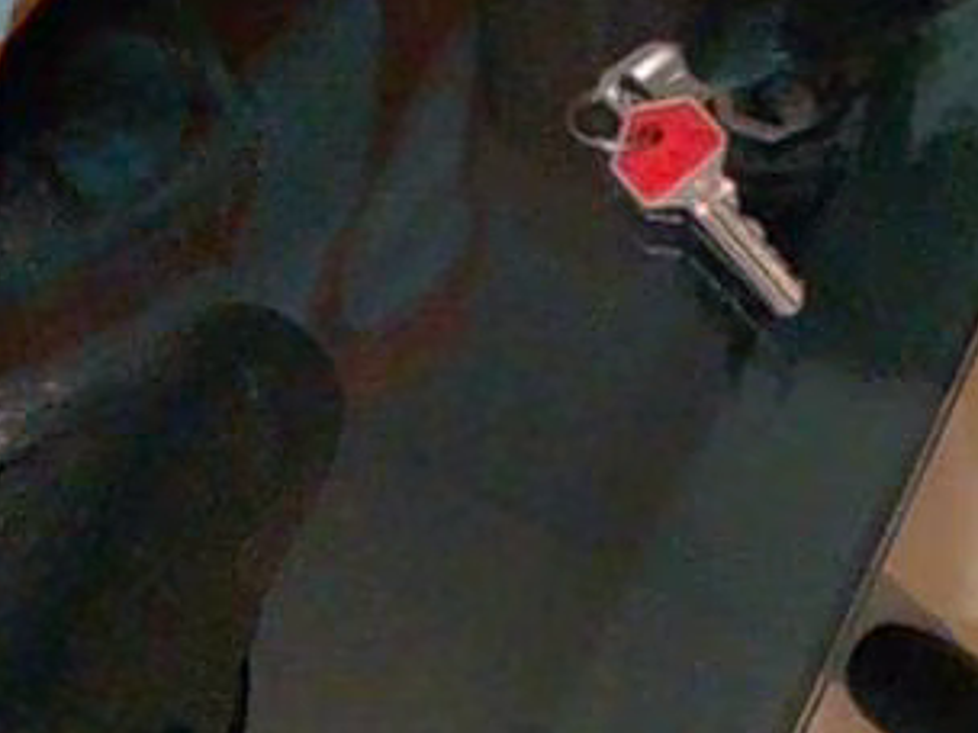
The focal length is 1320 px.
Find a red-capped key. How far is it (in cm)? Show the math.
Location: (667, 159)
Edge pixels: (631, 104), (793, 312)
Size in pixels = √((793 − 631)² + (312 − 104)²) = 264 px
Actual size ≈ 5.4 cm
Distance = focal length × actual size ÷ size in pixels = 1320 × 5.4 ÷ 264 = 27.0 cm
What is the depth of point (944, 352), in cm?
26.0
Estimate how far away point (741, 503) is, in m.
0.248
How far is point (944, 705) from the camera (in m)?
0.840
